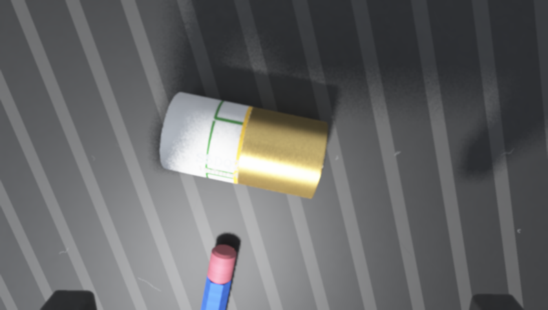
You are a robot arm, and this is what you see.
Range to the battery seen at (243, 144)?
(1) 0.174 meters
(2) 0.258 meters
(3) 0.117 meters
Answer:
3
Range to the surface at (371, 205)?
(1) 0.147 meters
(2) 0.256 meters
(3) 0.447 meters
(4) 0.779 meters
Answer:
1
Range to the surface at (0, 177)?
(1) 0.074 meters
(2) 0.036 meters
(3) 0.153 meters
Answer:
3
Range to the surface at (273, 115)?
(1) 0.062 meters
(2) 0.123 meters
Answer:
2
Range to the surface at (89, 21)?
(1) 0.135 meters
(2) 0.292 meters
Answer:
1
